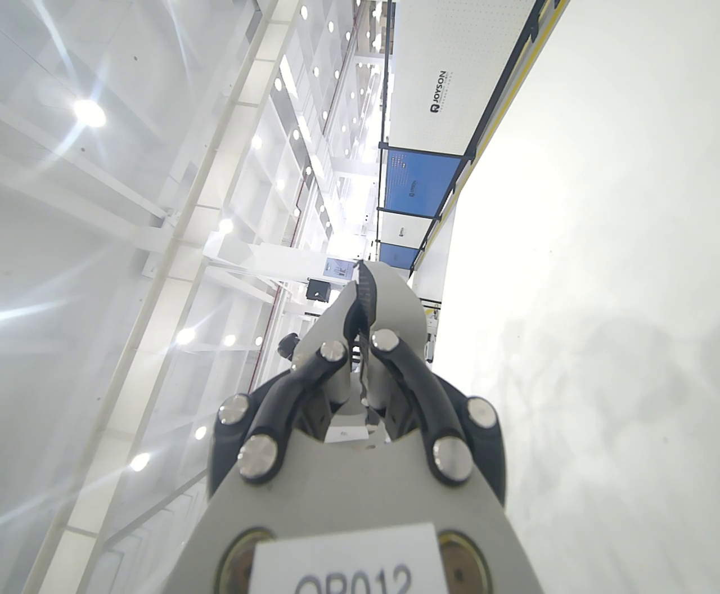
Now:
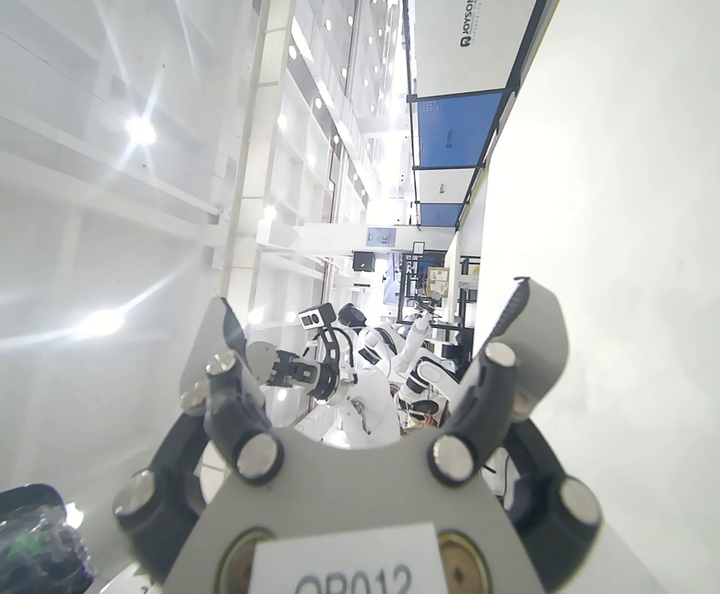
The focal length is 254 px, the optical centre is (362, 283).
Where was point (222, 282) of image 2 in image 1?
[151, 292]
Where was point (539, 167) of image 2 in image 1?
[528, 189]
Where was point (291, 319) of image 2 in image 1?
[229, 343]
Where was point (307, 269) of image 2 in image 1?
[258, 291]
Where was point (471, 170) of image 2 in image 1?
[429, 220]
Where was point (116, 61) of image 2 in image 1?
[79, 39]
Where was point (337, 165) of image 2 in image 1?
[305, 194]
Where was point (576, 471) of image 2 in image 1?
out of view
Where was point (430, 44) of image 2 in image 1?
[404, 102]
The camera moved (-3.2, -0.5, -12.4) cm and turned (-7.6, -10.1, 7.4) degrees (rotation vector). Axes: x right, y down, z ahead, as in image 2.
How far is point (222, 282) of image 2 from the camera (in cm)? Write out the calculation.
In image 1: (151, 292)
Lens distortion: small
Corrected for the turn = (151, 292) rotated by (7.6, 10.1, -7.4) degrees = (218, 280)
Shift in x = 218 − 222 = -4 px, too small to triangulate
Estimated depth ≈ 612.9 cm
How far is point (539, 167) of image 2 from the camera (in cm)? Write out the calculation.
In image 1: (528, 189)
Lens distortion: small
Corrected for the turn = (528, 189) rotated by (7.6, 10.1, -7.4) degrees = (597, 101)
Shift in y = 101 − 167 = -66 px
Pixels from centre = 101 − 283 = -182 px
Depth = (focal length × move down − pixels from centre × move ahead) ÷ shift = (254 × (-0.5) − (-182) × (-12.4)) ÷ (-66) = (-127 − 2256.8) ÷ (-66) = -2383.8 ÷ (-66) = 36.1 cm
